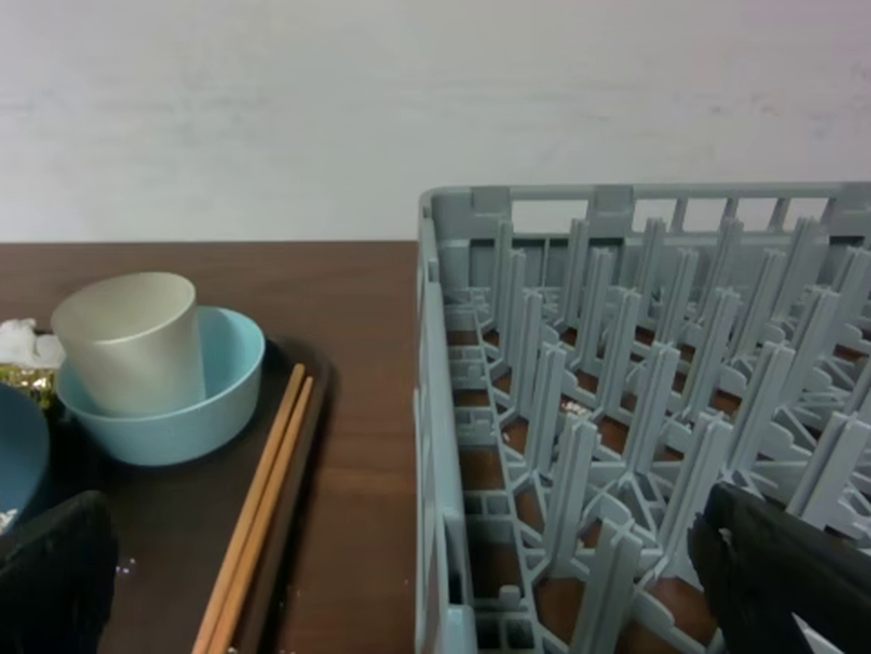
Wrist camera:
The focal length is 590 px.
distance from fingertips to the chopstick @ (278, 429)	27.4 centimetres
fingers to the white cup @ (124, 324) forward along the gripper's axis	22.0 centimetres
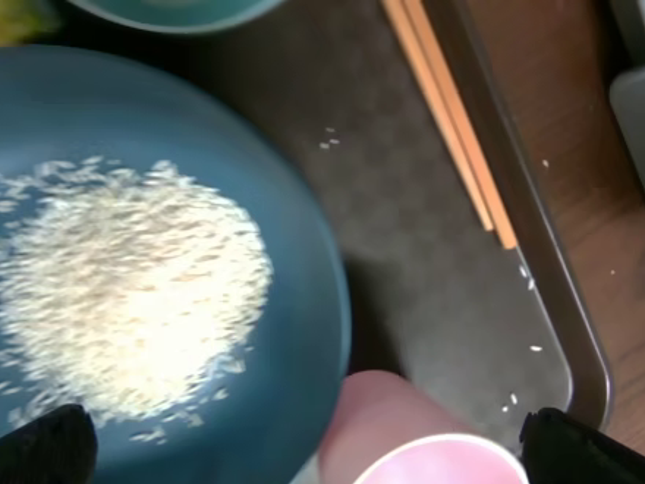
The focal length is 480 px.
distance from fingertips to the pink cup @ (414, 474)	14.3 centimetres
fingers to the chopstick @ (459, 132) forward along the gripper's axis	16.1 centimetres
